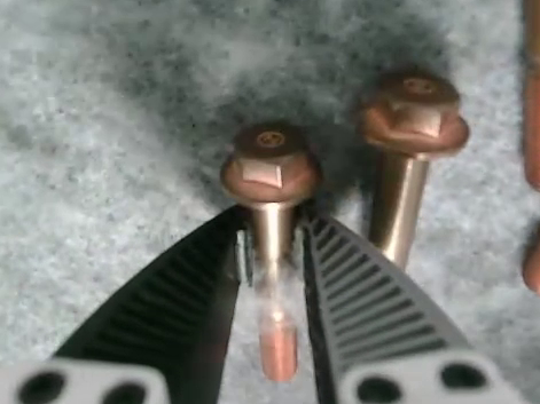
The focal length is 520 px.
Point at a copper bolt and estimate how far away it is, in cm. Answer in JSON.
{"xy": [411, 120], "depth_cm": 9.3}
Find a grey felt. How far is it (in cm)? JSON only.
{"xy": [106, 17], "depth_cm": 10.3}
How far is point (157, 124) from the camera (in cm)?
11.4
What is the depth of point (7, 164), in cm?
12.3
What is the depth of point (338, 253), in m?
0.104
